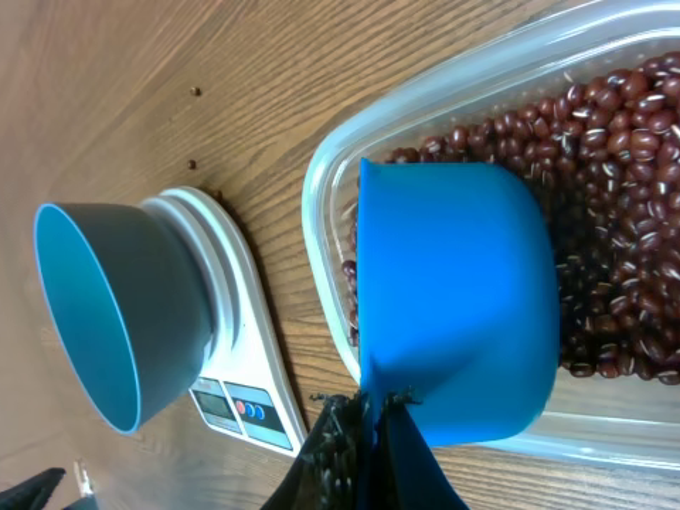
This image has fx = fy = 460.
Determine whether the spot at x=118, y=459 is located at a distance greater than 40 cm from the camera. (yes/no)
yes

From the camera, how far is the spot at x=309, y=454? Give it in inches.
2.7 in

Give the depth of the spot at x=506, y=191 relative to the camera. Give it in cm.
12.1 cm

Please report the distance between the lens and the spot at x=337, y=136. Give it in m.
0.158 m

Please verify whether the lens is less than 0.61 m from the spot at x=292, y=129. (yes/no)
yes

